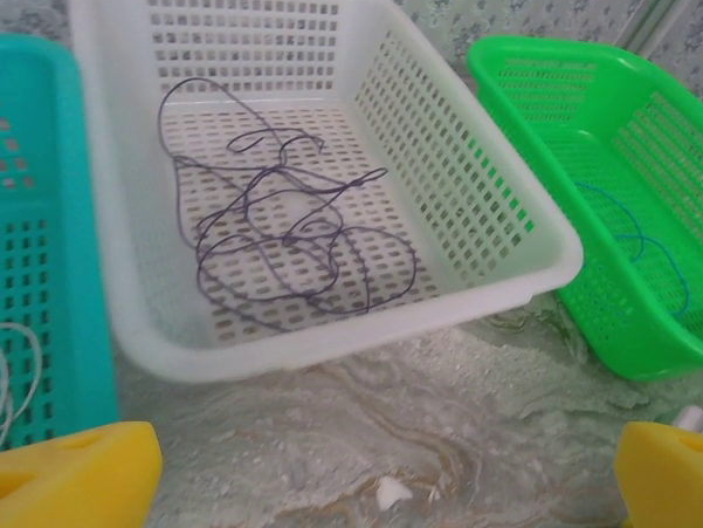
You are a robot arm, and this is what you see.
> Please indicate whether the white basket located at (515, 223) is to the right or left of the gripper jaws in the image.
Right
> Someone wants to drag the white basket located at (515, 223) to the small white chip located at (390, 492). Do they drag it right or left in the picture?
Left
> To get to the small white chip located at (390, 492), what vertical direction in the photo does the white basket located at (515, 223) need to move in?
Down
